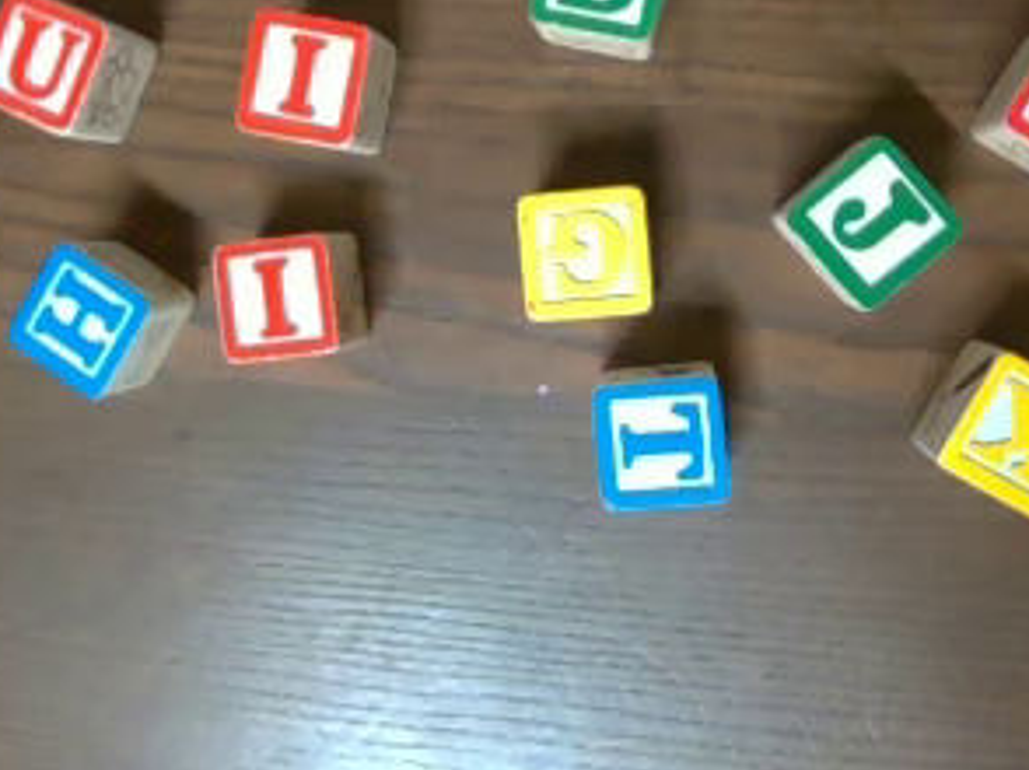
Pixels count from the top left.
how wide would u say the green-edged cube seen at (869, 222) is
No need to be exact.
31 millimetres
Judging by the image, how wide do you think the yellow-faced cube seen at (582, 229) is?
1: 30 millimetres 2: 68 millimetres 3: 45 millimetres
1
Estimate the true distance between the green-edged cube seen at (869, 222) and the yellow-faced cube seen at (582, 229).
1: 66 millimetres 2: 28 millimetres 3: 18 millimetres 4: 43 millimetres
1
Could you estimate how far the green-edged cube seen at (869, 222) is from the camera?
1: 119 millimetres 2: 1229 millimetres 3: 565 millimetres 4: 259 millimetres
4
